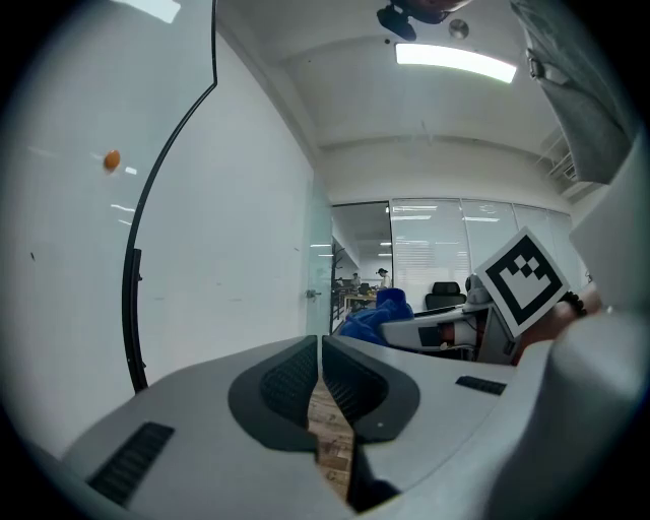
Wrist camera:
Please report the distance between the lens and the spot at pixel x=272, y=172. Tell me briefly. Close to 1.04 m.
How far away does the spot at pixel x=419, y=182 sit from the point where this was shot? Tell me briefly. Somewhere near 2.03 m.
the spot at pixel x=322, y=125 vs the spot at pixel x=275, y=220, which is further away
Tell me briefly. The spot at pixel x=322, y=125 sits farther back.
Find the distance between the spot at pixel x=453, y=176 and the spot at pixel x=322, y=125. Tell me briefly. ~2.28 m
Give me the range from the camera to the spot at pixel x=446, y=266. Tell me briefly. 1.83 m from the camera.
